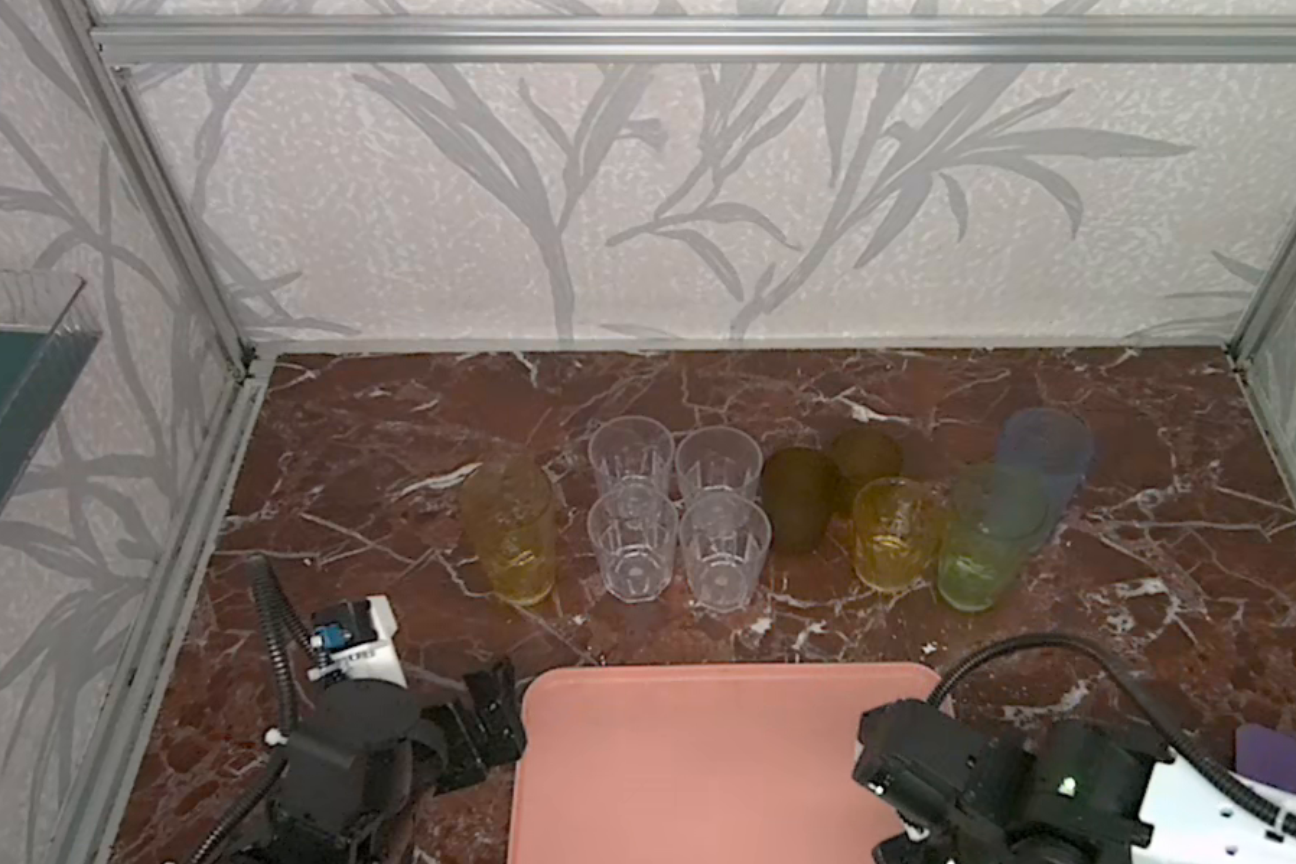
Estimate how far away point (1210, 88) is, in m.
1.039
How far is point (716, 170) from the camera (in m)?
1.112
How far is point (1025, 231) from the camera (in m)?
1.176
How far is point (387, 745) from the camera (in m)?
0.579
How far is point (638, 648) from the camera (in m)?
0.994
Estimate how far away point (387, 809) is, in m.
0.597
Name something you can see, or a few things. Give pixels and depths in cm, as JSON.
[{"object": "blue frosted plastic cup", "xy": [1036, 452], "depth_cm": 100.4}, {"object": "yellow tall glass", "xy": [504, 499], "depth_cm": 108.6}]
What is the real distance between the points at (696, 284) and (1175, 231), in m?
0.534
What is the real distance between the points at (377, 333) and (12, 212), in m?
0.431
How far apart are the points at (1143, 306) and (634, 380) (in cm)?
60.8
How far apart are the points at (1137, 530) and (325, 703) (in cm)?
81.9
